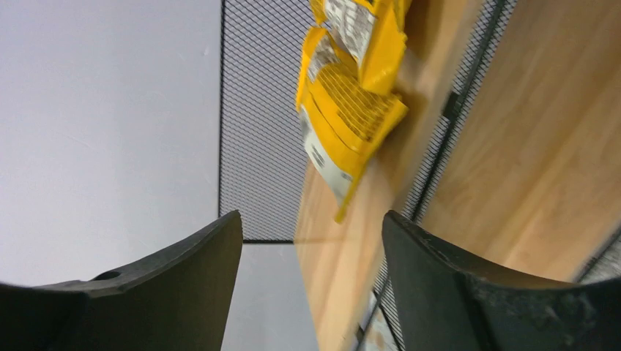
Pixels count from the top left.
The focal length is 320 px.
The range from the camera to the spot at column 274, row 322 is 54.7 centimeters.
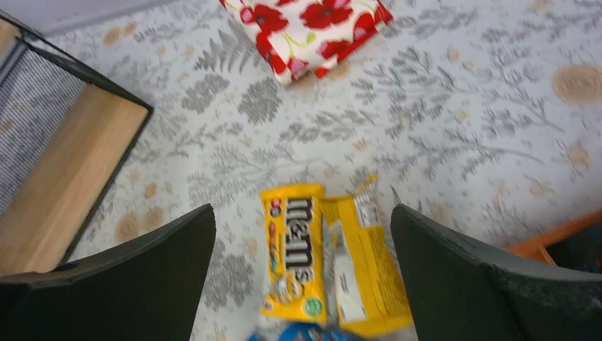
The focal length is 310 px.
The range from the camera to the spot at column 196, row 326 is 31.0 centimeters.
